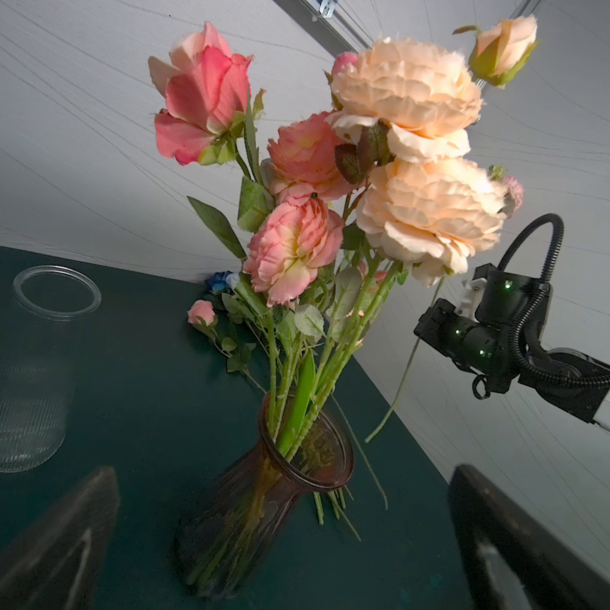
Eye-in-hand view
Prompt: Which of the brown vase or the rose at column 430, row 217 would come nearer the other if slid leftward in the camera's view?
Response: The rose.

Prompt: To push the cream flower at column 406, row 85 away from the brown vase, should I put my hand on the left or right side of the cream flower at column 406, row 85, as seen from the camera?
Response: Left.

Prompt: If someone wrongly assumed the brown vase and the rose at column 430, row 217 were equally far from the camera, would they underestimate or overestimate how big the brown vase is compared with the rose at column 430, row 217?
Response: Underestimate.

Prompt: If the goal is to get the cream flower at column 406, row 85 farther from the photo's vertical midline, should I tap its left or right side?
Response: Left.

Prompt: If the gripper always grabs whichever remaining object is closest to the camera, would it grab the rose at column 430, row 217 earlier than the brown vase?
Response: Yes.

Prompt: Within the frame, could more equal-width items be lined up side by side to the right of the rose at column 430, row 217 than to its left?
Response: No.

